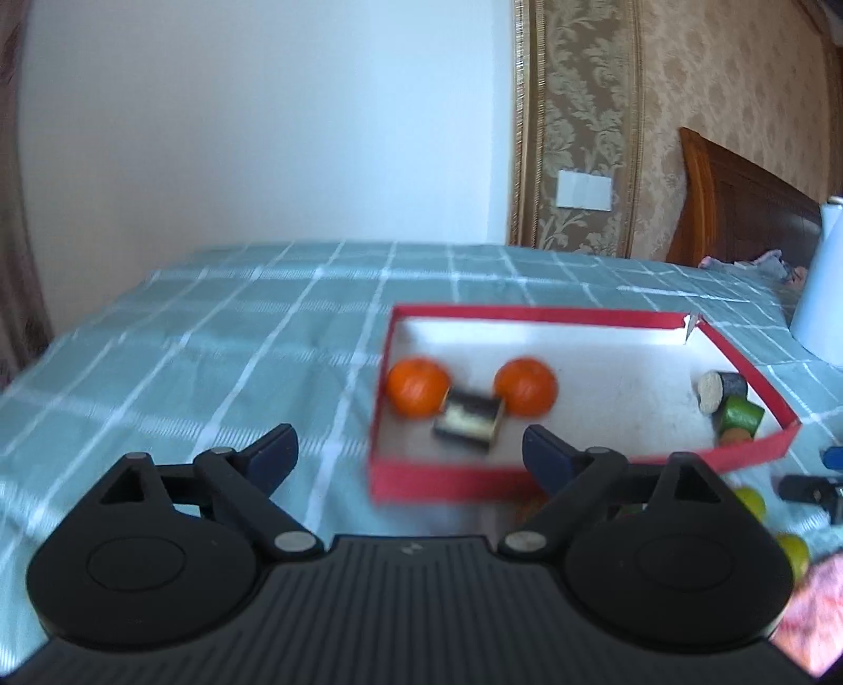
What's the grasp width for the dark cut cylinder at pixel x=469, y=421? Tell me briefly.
The dark cut cylinder at pixel x=469, y=421 has a width of 1.3 in.
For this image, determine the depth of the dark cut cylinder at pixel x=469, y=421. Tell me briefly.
From the lens, the dark cut cylinder at pixel x=469, y=421 is about 8.4 in away.
